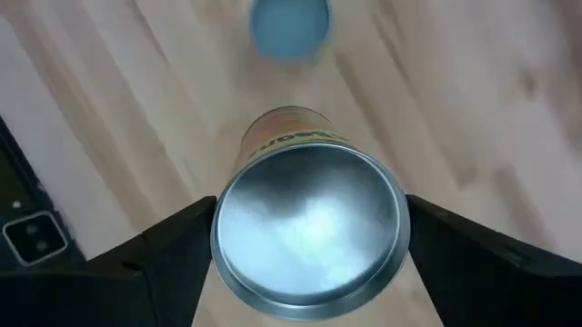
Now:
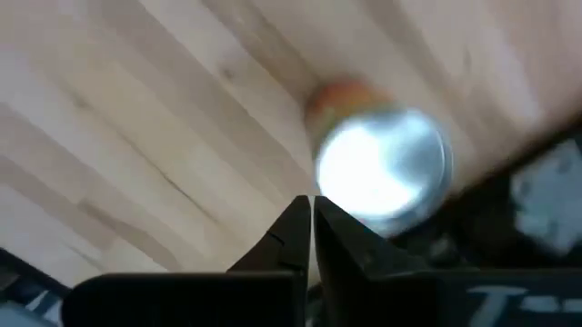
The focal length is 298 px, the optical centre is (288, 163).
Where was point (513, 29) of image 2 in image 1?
out of view
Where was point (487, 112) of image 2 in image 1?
out of view
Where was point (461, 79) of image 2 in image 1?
out of view
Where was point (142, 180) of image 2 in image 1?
out of view
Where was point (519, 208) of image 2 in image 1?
moved
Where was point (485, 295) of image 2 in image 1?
on the gripper
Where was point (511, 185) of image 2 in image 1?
out of view
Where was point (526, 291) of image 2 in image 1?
on the gripper
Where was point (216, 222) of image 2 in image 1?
out of view
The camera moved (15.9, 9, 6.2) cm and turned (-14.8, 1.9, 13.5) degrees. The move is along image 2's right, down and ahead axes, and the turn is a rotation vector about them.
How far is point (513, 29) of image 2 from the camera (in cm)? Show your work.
Same point in image 1: out of view, so can't triangulate
Depth by eye ≈ 20.8 cm
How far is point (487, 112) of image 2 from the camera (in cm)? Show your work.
Same point in image 1: out of view, so can't triangulate
Depth by eye ≈ 23.1 cm
